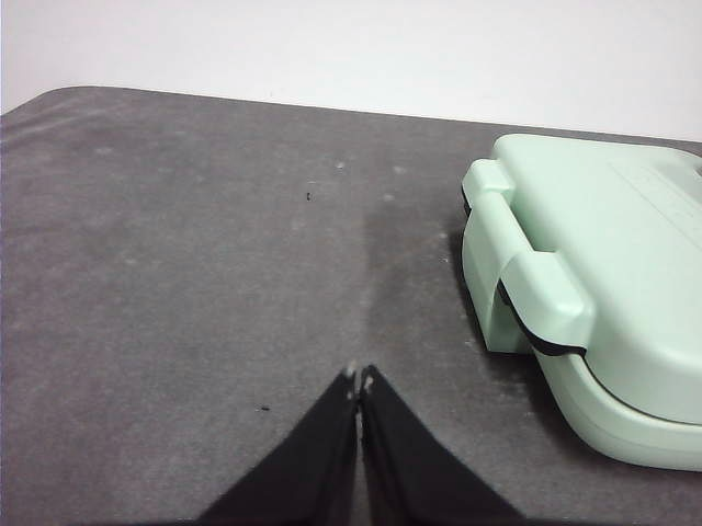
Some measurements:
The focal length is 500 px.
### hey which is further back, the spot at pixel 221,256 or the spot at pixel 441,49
spot at pixel 441,49

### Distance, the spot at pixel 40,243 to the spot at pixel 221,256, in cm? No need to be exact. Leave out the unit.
13

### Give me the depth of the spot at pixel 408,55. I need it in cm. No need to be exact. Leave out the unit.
66

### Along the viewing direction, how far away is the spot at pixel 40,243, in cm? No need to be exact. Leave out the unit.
36

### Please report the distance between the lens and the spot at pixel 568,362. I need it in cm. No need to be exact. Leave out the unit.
23

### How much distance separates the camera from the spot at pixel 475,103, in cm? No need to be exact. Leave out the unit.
69

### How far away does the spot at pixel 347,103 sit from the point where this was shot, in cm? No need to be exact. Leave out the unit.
69

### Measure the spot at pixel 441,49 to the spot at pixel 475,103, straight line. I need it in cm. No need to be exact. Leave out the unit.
9

